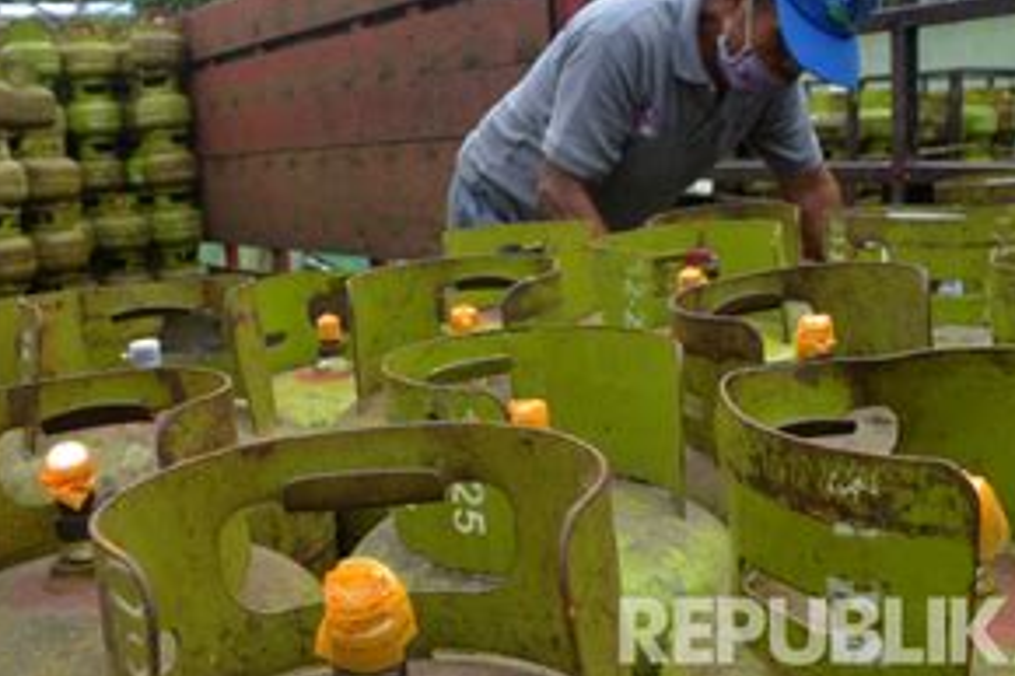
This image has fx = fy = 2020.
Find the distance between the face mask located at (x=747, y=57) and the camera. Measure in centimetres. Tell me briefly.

Roughly 293cm.

